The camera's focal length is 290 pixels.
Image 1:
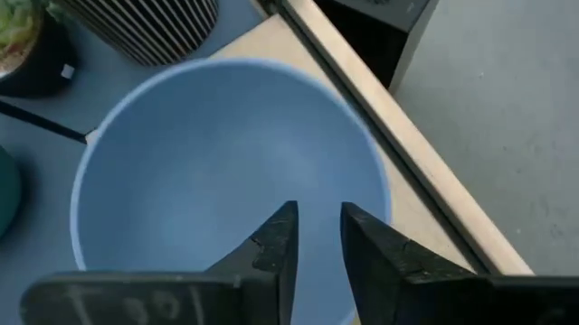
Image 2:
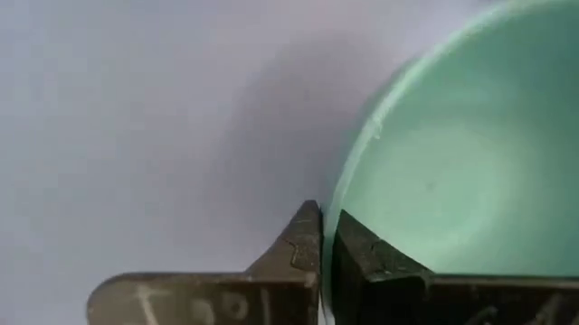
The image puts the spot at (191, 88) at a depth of one hundred thirty-six millimetres.
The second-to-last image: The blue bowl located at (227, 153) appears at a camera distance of two hundred twenty millimetres.
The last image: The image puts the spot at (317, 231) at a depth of seventy-eight millimetres.
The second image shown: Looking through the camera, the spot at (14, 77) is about one hundred seven millimetres away.
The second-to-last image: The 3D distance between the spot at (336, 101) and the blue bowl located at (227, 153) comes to ninety-three millimetres.
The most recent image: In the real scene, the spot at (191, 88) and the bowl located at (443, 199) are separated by one hundred twenty-nine millimetres, point to point.
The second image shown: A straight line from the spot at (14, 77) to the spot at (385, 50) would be one hundred ninety-two millimetres long.
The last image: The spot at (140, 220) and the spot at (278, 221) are sixty-five millimetres apart.
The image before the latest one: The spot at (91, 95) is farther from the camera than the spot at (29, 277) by forty-four millimetres.
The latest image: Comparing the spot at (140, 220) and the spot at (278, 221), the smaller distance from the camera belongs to the spot at (140, 220).
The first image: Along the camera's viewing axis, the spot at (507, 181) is nine hundred ninety-three millimetres out.
